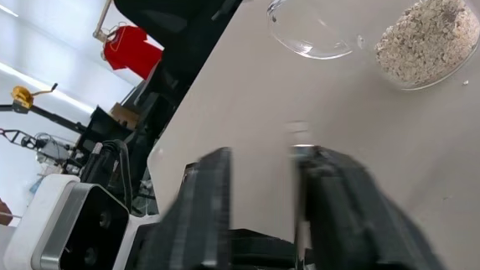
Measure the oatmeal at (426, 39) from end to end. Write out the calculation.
Real size ~ 4.5 cm
Edge pixels: (402, 13), (454, 70)
Size in the image = sqrt((454 - 402)**2 + (70 - 13)**2) = 77 px
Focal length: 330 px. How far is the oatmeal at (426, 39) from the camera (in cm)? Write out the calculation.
Depth = focal length * real size / size in the image = 330 * 4.5 / 77 = 19.3 cm
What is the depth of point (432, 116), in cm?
17.8
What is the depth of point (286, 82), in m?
0.328
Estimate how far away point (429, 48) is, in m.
0.179
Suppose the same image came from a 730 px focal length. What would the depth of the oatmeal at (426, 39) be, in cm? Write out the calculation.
Depth = focal length * real size / size in the image = 730 * 4.5 / 77 = 42.7 cm
